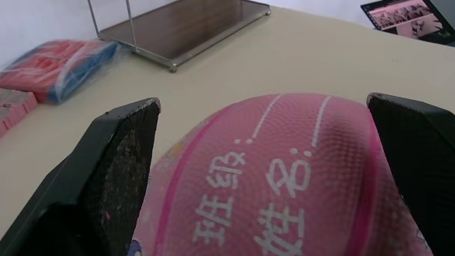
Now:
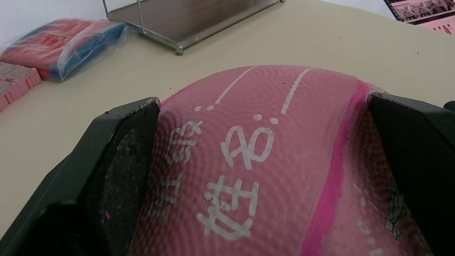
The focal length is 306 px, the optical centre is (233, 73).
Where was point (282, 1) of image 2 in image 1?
[267, 14]
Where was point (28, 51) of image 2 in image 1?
[23, 75]
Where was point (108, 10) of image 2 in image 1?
[99, 29]
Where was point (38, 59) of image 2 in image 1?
[34, 83]
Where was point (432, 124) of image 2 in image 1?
on the gripper
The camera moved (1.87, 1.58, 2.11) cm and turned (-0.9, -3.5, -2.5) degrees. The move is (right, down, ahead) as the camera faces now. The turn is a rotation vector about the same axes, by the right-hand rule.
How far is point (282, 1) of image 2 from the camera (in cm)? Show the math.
Match in image 1: (267, 14)
Lens distortion: small
With the camera's turn undone = (267, 14) rotated by (0.9, 3.5, 2.5) degrees = (289, 10)
Disparity in y = 10 - 1 = 9 px, too small to triangulate
Depth ≈ 68.0 cm
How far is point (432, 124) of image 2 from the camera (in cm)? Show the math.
Match in image 1: it moves with the camera, so can't triangulate
Depth ≈ 6.9 cm
